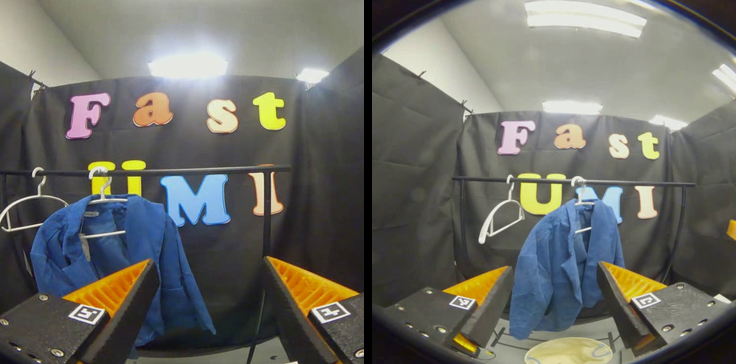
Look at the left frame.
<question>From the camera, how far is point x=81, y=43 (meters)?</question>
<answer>2.088 m.</answer>
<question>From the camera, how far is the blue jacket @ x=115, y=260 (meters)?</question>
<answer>0.519 m.</answer>
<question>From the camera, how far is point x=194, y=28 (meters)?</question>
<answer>2.022 m.</answer>
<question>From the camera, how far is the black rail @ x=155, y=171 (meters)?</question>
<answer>0.494 m.</answer>
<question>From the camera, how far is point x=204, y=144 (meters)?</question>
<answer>1.130 m.</answer>
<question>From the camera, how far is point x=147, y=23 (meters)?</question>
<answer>1.898 m.</answer>
